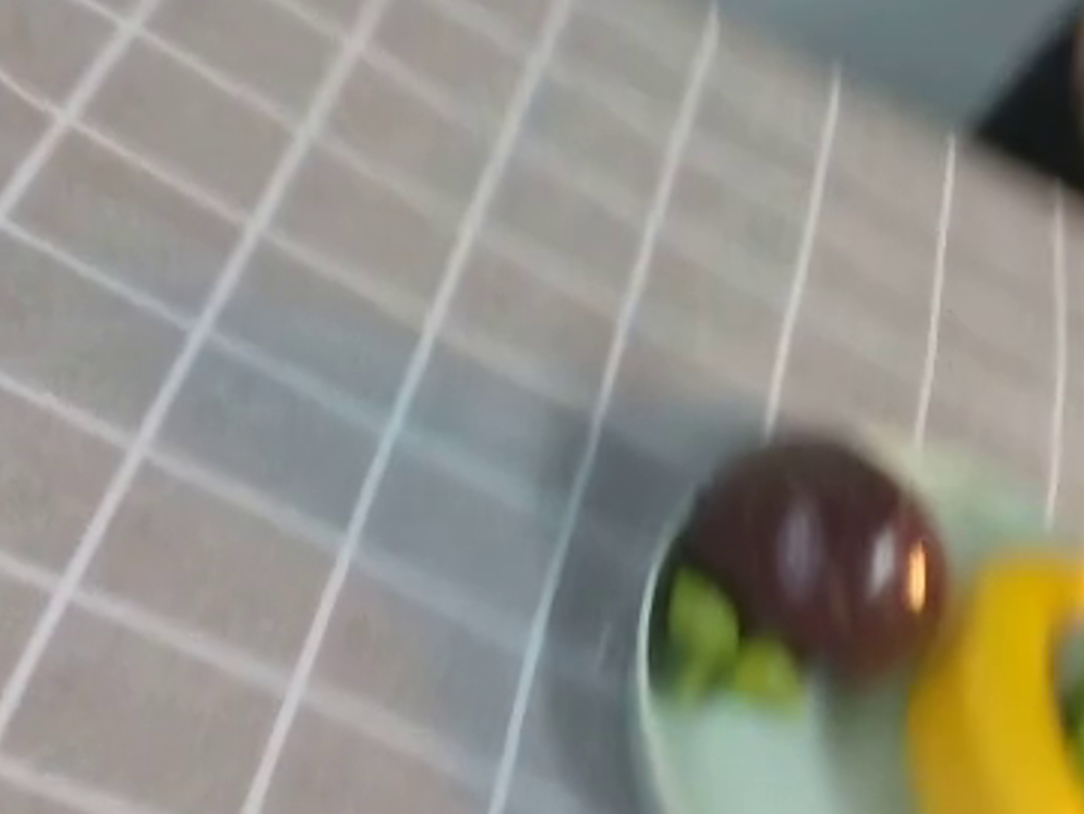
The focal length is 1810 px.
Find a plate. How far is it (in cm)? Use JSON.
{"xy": [782, 812], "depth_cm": 44.1}
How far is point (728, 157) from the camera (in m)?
0.594
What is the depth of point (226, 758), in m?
0.381
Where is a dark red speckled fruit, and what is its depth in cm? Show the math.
Pixel: (830, 560)
Edges: (715, 480), (931, 632)
Span in pixels = sqrt((931 - 715)^2 + (632 - 480)^2) = 264 px
True span: about 6.7 cm
Distance from the camera = focal length * true span / span in pixels = 1810 * 6.7 / 264 = 45.9 cm
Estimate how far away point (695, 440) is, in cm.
50.6
